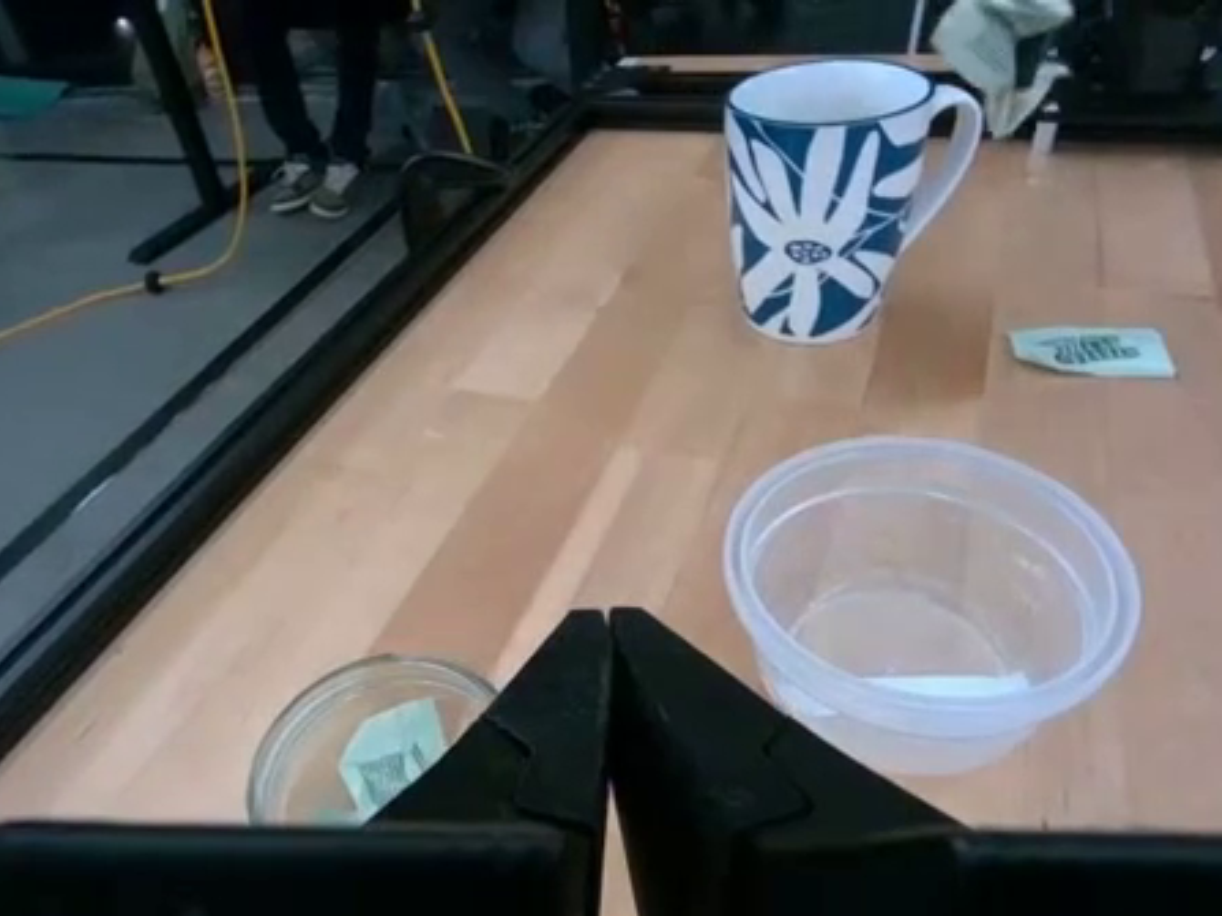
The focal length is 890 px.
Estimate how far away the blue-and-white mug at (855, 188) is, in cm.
38.3
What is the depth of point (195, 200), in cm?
325.0
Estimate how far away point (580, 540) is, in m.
0.337
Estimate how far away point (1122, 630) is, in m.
0.214
